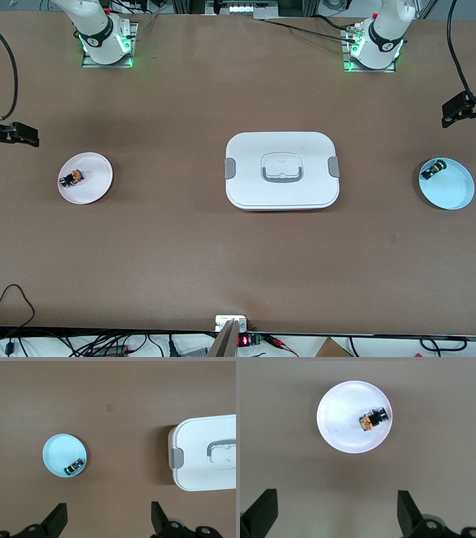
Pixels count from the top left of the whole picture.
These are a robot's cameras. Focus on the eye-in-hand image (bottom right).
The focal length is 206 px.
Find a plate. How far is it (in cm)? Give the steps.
Location: (341, 420)
Edges: (317, 417), (392, 417)
Span in the image = 392 - 317 = 75 px
Physical span ~ 18.4 cm
Distance from the camera = focal length * physical span / span in the image = 206 * 18.4 / 75 = 50.5 cm
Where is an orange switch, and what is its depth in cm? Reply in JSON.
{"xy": [372, 419], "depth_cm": 48.5}
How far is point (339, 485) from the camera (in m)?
0.564
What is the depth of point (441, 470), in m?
0.552
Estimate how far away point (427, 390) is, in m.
0.497
